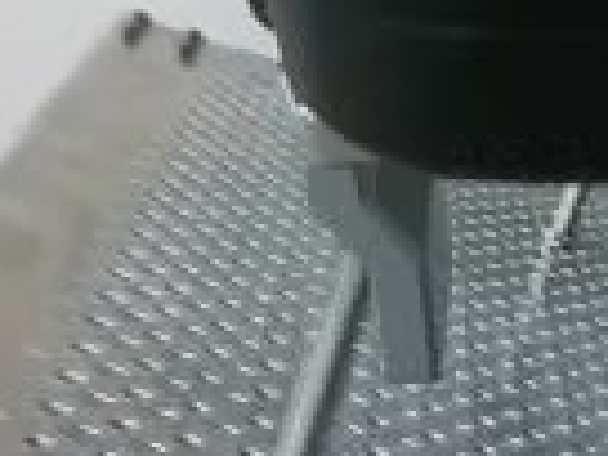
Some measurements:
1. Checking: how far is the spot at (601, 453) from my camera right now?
49.7 cm
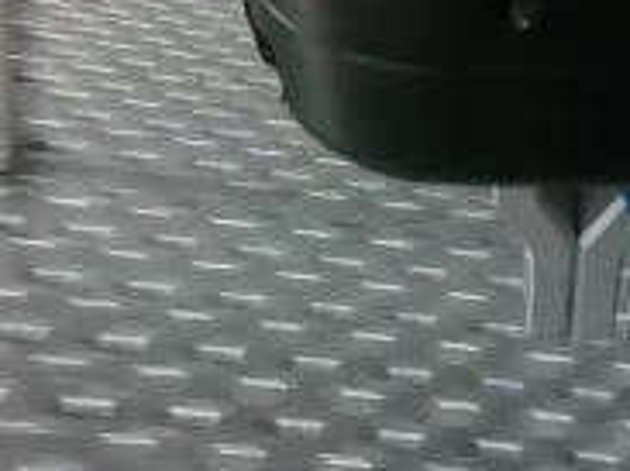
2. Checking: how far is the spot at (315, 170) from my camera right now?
29.8 cm
